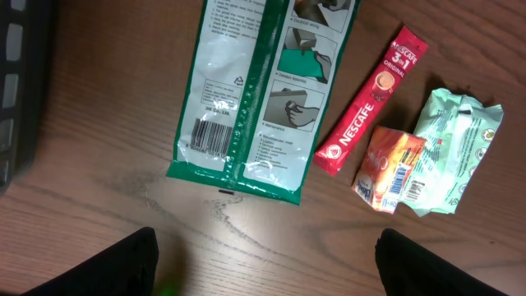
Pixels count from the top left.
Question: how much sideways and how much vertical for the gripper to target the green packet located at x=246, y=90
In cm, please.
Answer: left: 1.7 centimeters, then up: 1.1 centimeters

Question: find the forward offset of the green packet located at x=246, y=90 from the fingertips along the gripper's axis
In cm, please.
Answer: 17.4 centimeters

